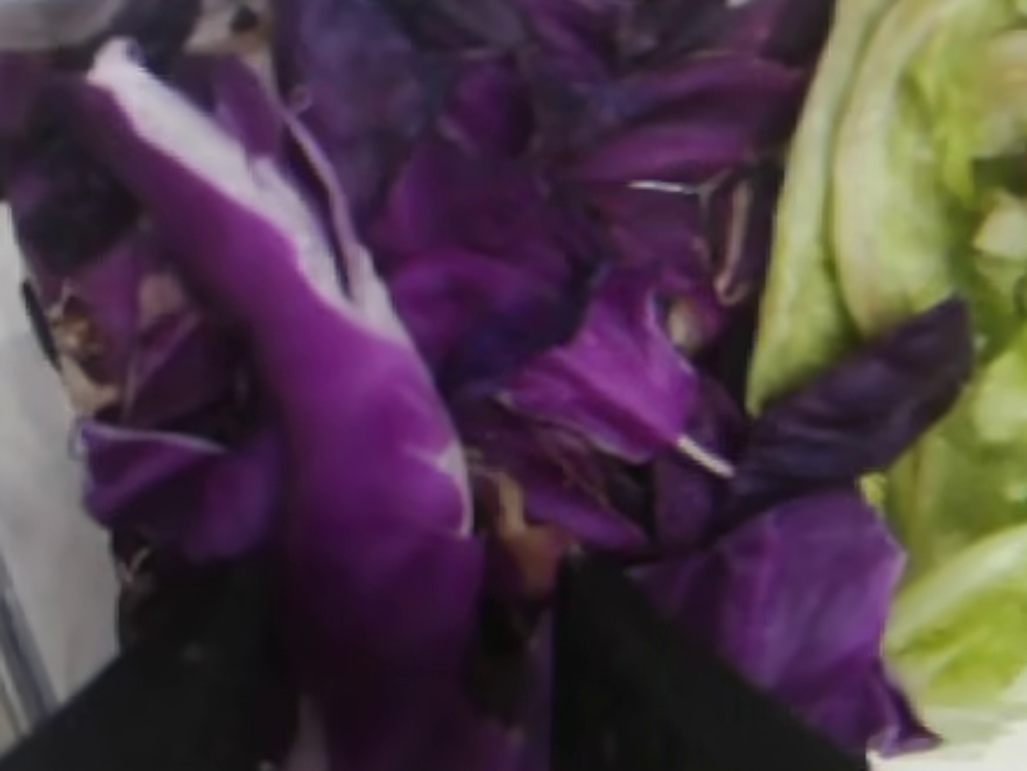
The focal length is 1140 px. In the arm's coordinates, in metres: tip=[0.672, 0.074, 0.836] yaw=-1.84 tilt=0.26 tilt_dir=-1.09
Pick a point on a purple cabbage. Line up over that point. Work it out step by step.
Purple cabbage: at (353, 412)
Spot straight below the gripper: (411, 642)
Error right in the picture ≈ -0.006 m
Error up in the picture ≈ 0.025 m
Picture right, in the arm's axes = (cos(yaw), sin(yaw)) = (cos(-1.84), sin(-1.84)) = (-0.266, -0.964)
Picture up, in the arm's axes = (-sin(yaw), cos(yaw)) = (0.964, -0.266)
Move = error right · picture right + error up · picture up = -0.006 · (-0.266, -0.964) + 0.025 · (0.964, -0.266) = (0.026, -0.001) m
Target = tip + move = (0.672, 0.074) + (0.026, -0.001) = (0.698, 0.073) m
Length of the move = √(0.026² + (-0.001)²) = 0.026 m
Already lined up (within 0.02 m)? 0.026 ≥ 0.02, so no
